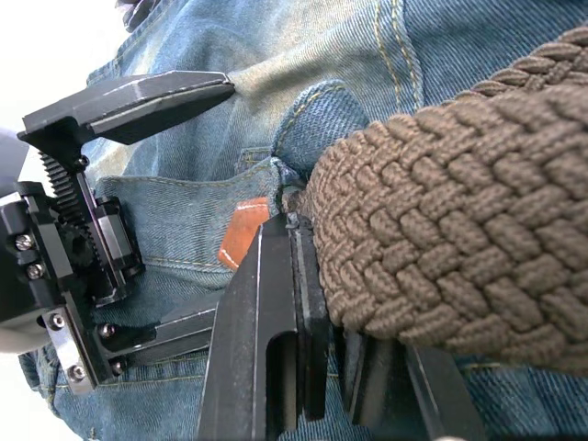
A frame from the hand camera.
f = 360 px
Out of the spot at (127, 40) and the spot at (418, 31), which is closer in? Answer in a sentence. Out of the spot at (127, 40) and the spot at (418, 31), closest to the camera is the spot at (418, 31).
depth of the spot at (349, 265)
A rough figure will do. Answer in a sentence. The estimated depth of the spot at (349, 265) from the camera is 6 centimetres.
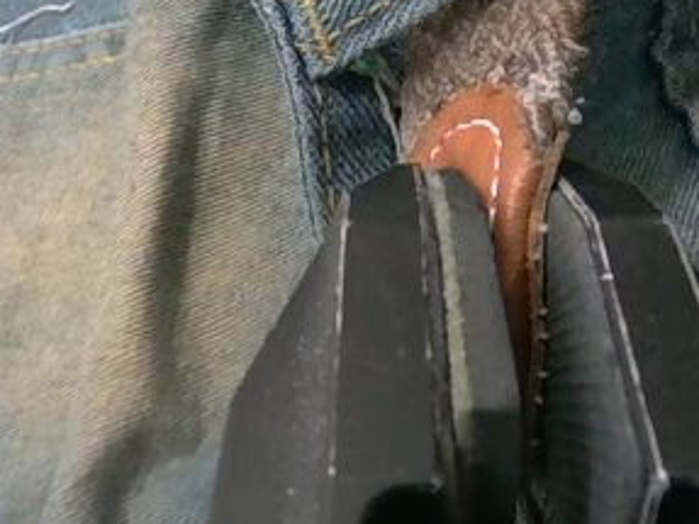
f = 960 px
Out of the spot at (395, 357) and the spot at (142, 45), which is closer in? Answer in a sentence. Out of the spot at (395, 357) and the spot at (142, 45), closest to the camera is the spot at (395, 357).
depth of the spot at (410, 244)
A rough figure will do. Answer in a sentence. The estimated depth of the spot at (410, 244) from the camera is 7 centimetres.
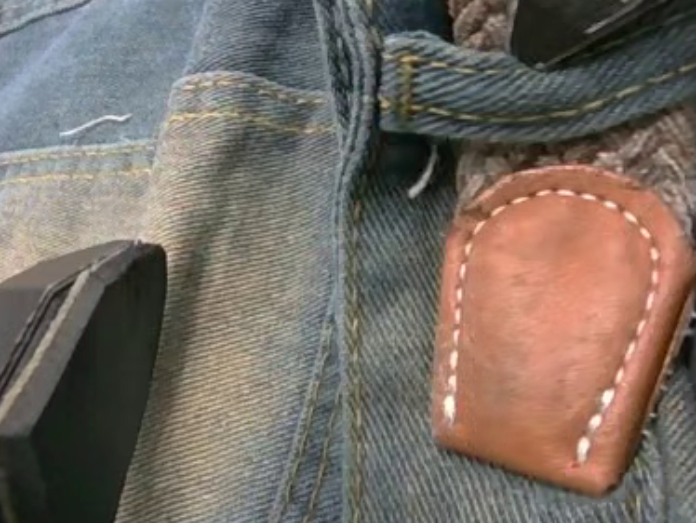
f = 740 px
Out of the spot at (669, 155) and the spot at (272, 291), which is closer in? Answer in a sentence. Out of the spot at (669, 155) and the spot at (272, 291), closest to the camera is the spot at (669, 155).
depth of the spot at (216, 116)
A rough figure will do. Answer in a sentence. The estimated depth of the spot at (216, 116) from the camera is 13 centimetres.
